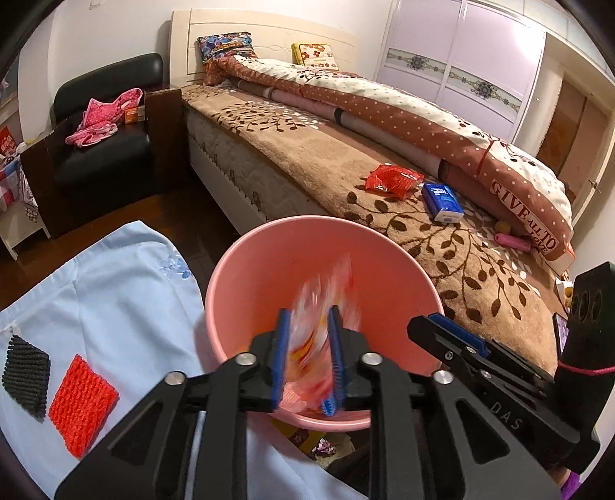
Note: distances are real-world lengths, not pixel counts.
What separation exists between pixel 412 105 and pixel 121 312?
24.40 inches

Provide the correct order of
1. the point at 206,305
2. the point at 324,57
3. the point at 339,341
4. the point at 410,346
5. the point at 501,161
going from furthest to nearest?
the point at 324,57 > the point at 501,161 > the point at 410,346 > the point at 206,305 > the point at 339,341

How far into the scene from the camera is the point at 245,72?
2.762 ft

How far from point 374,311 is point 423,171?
1.168 ft

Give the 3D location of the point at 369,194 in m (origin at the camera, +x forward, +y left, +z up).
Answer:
(0.369, -0.099, 0.097)

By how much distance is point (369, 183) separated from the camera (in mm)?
377

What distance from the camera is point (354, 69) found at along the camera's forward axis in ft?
6.221

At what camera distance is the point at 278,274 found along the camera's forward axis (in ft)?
0.925

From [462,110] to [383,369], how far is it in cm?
269.2

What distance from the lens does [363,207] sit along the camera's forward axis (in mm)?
356

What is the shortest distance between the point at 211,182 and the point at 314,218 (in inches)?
30.54

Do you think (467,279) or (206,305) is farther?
(467,279)

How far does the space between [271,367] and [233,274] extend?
15.4 cm

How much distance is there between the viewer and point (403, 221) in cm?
33.3

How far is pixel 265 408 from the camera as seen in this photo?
0.065 metres

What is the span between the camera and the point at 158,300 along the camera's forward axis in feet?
0.638

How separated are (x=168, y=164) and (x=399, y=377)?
1.264 metres

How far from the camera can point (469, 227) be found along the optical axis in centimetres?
34.5

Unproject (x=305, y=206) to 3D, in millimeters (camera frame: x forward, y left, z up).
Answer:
(444, 5, 90)

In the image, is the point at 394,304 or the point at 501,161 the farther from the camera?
the point at 501,161

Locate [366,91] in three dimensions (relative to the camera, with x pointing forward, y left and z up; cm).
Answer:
(49.0, -14.7, 41.4)

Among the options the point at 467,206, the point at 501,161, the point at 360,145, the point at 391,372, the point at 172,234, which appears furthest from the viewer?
the point at 172,234

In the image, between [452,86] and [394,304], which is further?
[452,86]
